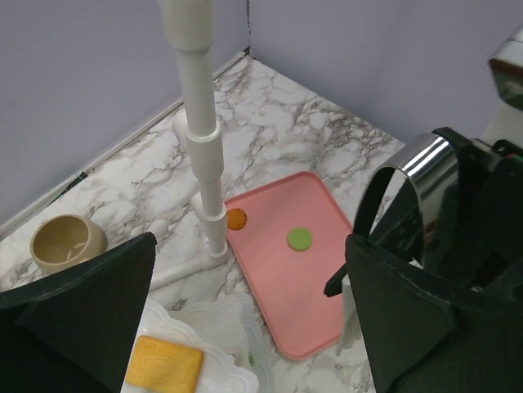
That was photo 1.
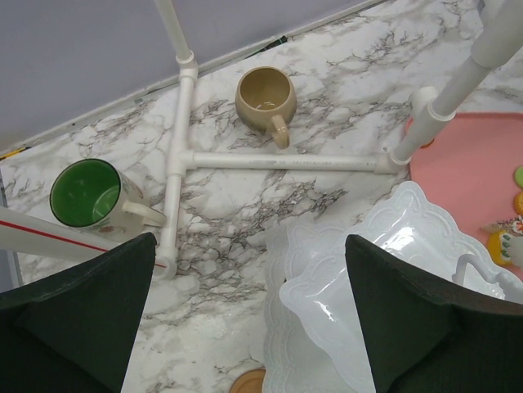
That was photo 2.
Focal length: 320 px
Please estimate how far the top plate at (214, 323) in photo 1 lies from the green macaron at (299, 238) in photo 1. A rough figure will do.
My estimate is 262 millimetres.
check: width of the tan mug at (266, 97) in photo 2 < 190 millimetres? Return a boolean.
true
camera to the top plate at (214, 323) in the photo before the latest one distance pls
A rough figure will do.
The camera is 372 millimetres from the top plate at (214, 323) in the photo before the latest one.
